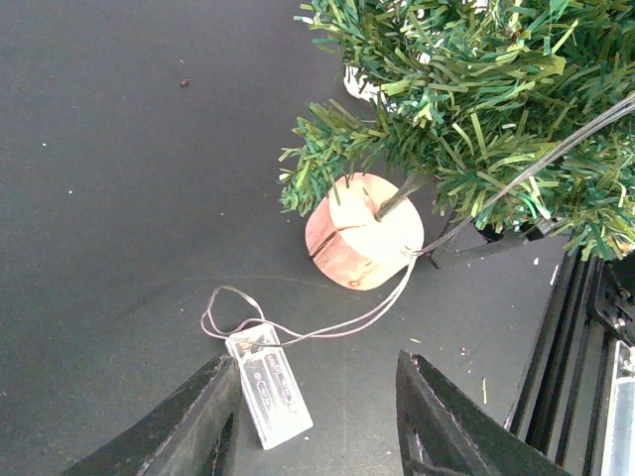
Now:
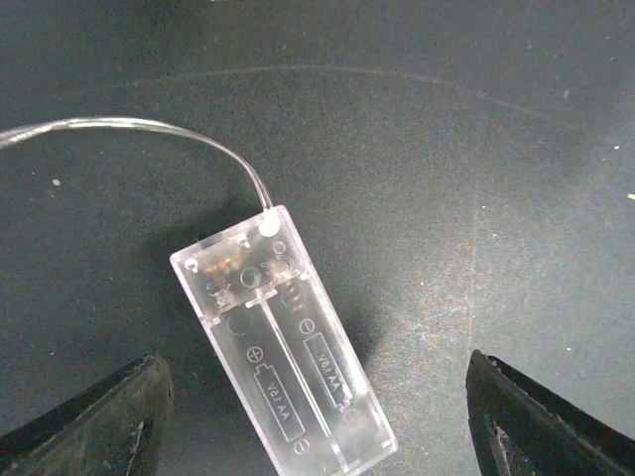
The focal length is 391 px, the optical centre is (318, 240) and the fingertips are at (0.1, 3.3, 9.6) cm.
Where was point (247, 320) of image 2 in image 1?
[256, 363]
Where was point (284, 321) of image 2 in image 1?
[269, 365]
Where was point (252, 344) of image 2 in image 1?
[257, 372]
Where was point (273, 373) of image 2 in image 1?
[264, 384]
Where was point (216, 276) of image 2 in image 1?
[245, 345]
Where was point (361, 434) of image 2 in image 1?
[298, 415]
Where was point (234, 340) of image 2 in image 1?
[250, 369]
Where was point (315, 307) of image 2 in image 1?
[281, 361]
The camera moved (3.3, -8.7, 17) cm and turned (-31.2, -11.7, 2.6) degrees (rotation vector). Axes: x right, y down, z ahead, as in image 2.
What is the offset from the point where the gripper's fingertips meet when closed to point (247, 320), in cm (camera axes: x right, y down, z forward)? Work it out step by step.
In image 1: (256, 363)
Lens distortion: small
With the camera's turn undone = (256, 363) rotated by (31.2, 11.7, -2.6) degrees = (339, 144)
Parallax in y = 144 - 320 = -176 px
Pixels from centre = 144 - 240 = -96 px
Depth = (focal length · move down - pixels from centre · move ahead) / parallax = (391 · (-8.7) - (-96) · 17) / (-176) = (-3401.7 - (-1632)) / (-176) = -1769.7 / (-176) = 10.1 cm
Right of the camera = (x - centre x) · depth / focal length = (247 - 318) · 10.1 / 391 = -1.8 cm
Down from the camera = (y - centre y) · depth / focal length = (320 - 240) · 10.1 / 391 = 2.1 cm
Offset = (right, down, depth) - fingertips = (-1.8, 2.1, 10.1) - (0.1, 3.3, 9.6) = (-1.9, -1.2, 0.5) cm
Would closing now pinch that exact spot? maybe
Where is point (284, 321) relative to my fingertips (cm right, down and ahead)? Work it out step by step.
In image 1: (269, 365)
Lens distortion: small
With the camera's turn undone = (269, 365) rotated by (31.2, 11.7, -2.6) degrees = (352, 146)
Parallax in y = 146 - 321 = -175 px
Pixels from centre = 146 - 240 = -94 px
Depth = (focal length · move down - pixels from centre · move ahead) / parallax = (391 · (-8.7) - (-94) · 17) / (-175) = (-3401.7 - (-1598)) / (-175) = -1803.7 / (-175) = 10.3 cm
Right of the camera = (x - centre x) · depth / focal length = (284 - 318) · 10.3 / 391 = -0.9 cm
Down from the camera = (y - centre y) · depth / focal length = (321 - 240) · 10.3 / 391 = 2.1 cm
Offset = (right, down, depth) - fingertips = (-0.9, 2.1, 10.3) - (0.1, 3.3, 9.6) = (-1.0, -1.2, 0.7) cm
Would closing now pinch that exact spot? maybe
